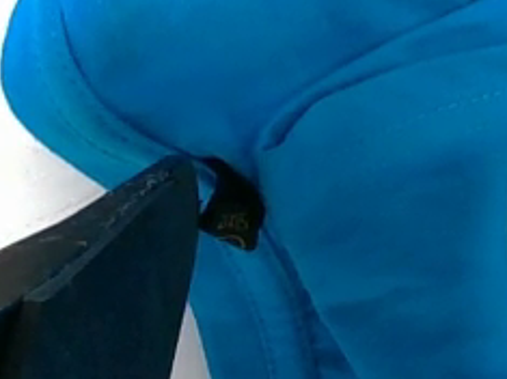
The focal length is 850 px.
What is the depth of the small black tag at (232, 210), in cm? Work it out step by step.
Actual size ≈ 1.5 cm
Edge pixels: (229, 245), (237, 170)
Size in the image = sqrt((237 - 229)^2 + (245 - 170)^2) = 75 px
Depth = focal length * actual size / size in the image = 850 * 1.5 / 75 = 17.0 cm
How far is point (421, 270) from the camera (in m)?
0.176
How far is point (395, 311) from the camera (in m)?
0.176
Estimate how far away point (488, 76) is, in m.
0.167
